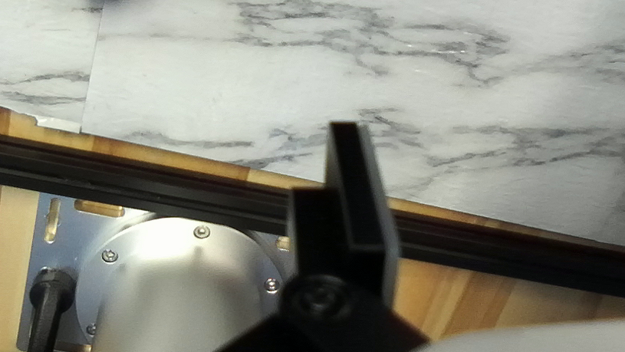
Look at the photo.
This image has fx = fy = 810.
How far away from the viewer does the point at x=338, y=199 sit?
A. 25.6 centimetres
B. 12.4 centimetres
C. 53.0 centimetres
B

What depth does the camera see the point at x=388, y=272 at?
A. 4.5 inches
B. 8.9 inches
A

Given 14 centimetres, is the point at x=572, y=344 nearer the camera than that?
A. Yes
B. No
A

